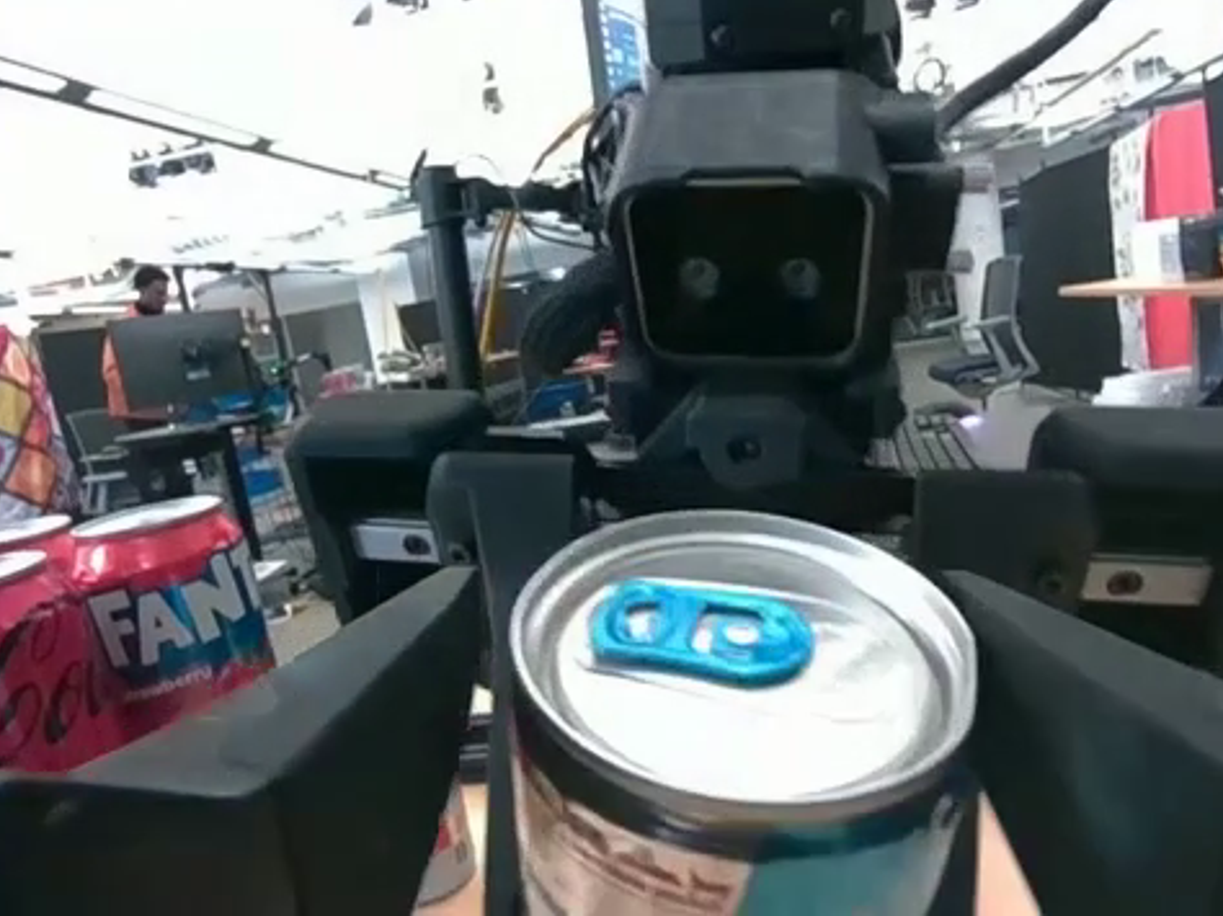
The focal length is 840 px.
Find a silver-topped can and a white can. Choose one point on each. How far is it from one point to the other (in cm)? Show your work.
Silver-topped can: pixel (741, 654), depth ≈ 9.2 cm
White can: pixel (450, 873), depth ≈ 48.7 cm
Difference in the image plane ≈ 25.1 cm
Depth difference = 48.7 − 9.2 = 39.5 cm
Distance = √(difference in the image plane² + depth difference²) = √(25.1² + 39.5²) = 46.8 cm
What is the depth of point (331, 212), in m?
5.375
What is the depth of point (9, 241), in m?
4.784
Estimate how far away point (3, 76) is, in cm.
305.3
